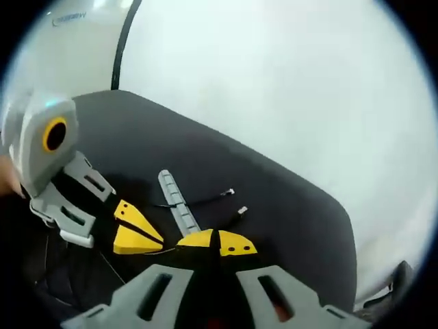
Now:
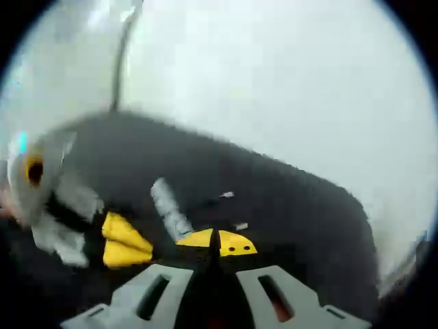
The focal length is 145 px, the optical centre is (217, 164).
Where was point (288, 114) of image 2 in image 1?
[292, 119]
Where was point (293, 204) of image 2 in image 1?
[285, 205]
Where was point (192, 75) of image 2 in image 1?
[203, 64]
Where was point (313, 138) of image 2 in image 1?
[312, 146]
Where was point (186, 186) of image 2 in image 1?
[189, 177]
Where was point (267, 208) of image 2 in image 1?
[263, 206]
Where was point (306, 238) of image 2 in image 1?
[295, 238]
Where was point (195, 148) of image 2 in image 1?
[197, 138]
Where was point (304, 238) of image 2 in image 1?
[293, 238]
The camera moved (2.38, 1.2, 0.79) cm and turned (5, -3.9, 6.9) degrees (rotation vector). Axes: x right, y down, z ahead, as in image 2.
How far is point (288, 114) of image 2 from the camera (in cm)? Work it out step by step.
Match in image 1: (292, 119)
Lens distortion: too large to triangulate
Depth by eye ≈ 28.5 cm
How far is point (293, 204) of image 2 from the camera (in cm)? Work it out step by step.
Match in image 1: (285, 205)
Lens distortion: too large to triangulate
Depth by eye ≈ 22.0 cm
